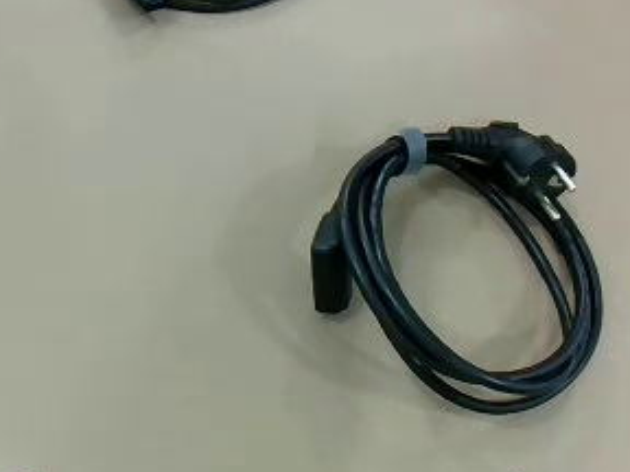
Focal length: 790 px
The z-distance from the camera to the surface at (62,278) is 354 mm.
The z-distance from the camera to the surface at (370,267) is 354 mm.
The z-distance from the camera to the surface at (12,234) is 359 mm.
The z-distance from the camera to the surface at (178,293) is 363 mm.
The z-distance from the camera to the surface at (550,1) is 501 mm.
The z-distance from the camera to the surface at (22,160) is 377 mm.
